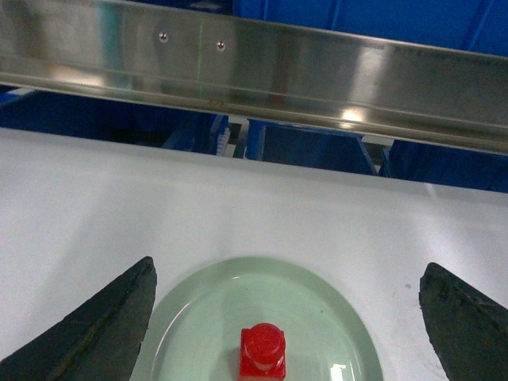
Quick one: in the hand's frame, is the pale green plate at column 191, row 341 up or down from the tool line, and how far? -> 6.2 in down
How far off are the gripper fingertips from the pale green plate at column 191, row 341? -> 7.5 in
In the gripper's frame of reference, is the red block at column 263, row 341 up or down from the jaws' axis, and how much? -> 4.6 in down
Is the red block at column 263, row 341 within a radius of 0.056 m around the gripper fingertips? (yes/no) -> no
